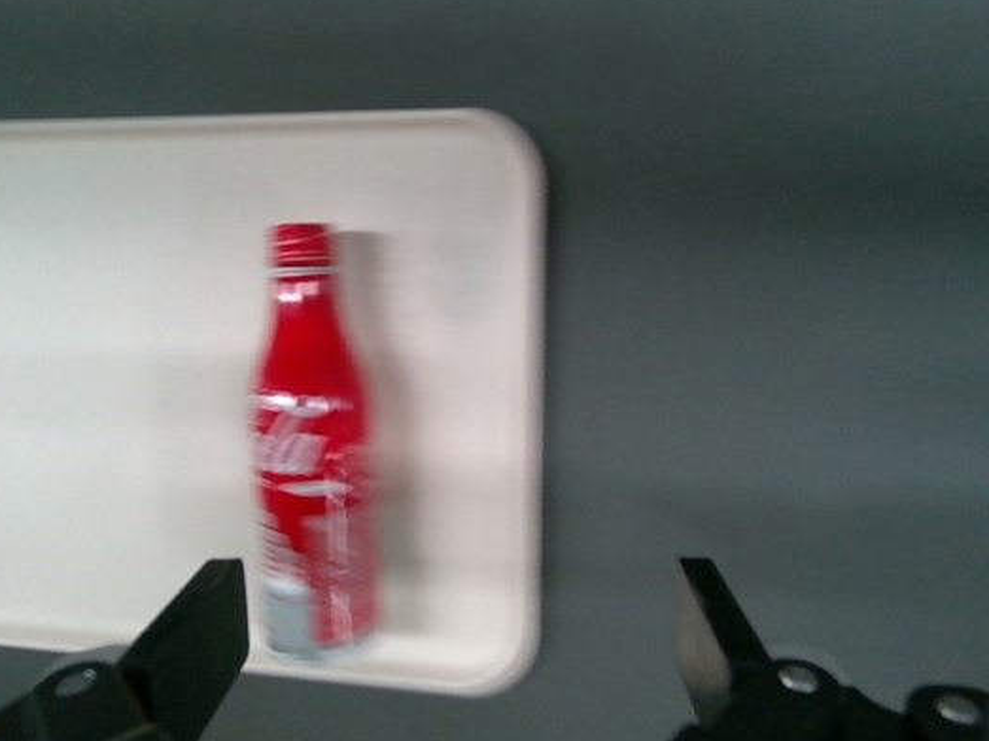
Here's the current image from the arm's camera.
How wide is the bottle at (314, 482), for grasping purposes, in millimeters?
47 millimeters
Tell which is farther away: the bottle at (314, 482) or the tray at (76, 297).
The tray
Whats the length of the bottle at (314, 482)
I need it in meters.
0.190 meters
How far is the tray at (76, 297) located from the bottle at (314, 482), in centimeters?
16.6 centimeters
